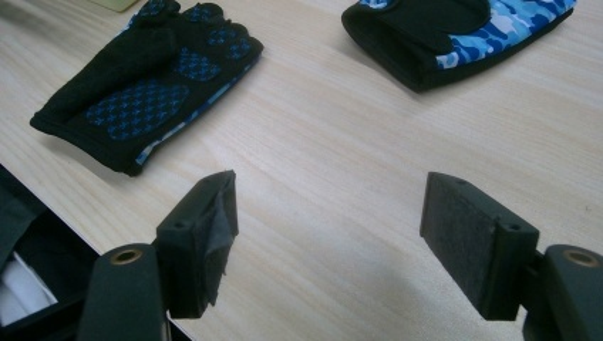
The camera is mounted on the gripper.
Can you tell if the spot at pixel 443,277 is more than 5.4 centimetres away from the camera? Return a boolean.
True
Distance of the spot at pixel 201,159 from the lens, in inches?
About 6.2 inches
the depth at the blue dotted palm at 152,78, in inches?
About 6.8 inches
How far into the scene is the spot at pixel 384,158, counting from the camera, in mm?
About 149 millimetres
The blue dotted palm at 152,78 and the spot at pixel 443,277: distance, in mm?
About 176 millimetres
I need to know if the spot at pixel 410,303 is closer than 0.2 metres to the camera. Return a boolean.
True
